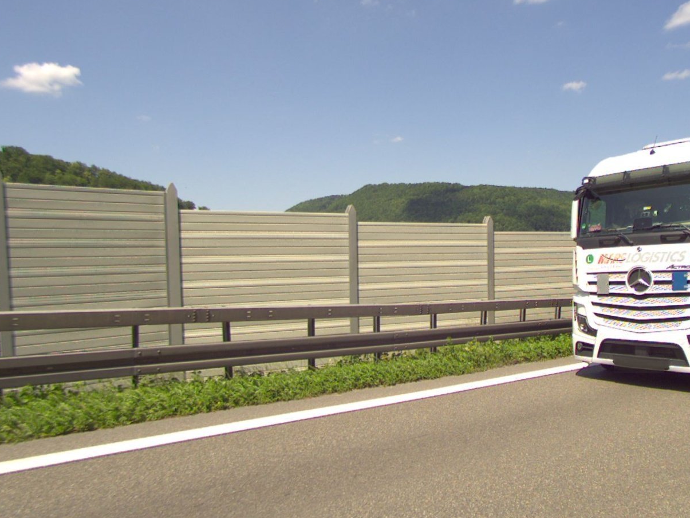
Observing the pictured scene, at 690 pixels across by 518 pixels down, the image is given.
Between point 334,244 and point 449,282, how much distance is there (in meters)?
3.33

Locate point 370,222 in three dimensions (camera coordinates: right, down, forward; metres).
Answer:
(0.63, -0.85, 13.70)

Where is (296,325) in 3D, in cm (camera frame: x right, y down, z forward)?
(-108, 146, 1304)

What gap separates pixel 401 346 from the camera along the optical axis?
29.9 feet

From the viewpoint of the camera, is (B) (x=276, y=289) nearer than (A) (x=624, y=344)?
No

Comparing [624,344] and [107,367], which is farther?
[624,344]

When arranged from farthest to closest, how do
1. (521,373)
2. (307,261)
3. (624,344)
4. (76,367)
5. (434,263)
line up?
1. (434,263)
2. (307,261)
3. (521,373)
4. (624,344)
5. (76,367)

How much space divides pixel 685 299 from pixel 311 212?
26.1 feet

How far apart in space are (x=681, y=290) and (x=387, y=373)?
14.2 feet

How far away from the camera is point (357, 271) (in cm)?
1351

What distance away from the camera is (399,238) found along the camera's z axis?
1400 cm

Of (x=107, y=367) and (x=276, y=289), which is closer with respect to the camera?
(x=107, y=367)

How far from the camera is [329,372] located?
7.95 m

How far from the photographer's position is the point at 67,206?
1089cm

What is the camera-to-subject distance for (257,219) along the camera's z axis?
41.6 ft

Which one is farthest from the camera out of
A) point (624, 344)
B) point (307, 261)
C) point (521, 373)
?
point (307, 261)

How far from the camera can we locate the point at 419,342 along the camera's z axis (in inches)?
369

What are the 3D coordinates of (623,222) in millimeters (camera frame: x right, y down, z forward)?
(4926, -627, 9742)

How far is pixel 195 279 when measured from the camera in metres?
12.2

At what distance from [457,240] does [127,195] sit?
7832mm

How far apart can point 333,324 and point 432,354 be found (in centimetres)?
431

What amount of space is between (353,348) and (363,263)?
17.1 feet

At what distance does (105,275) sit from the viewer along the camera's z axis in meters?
11.3
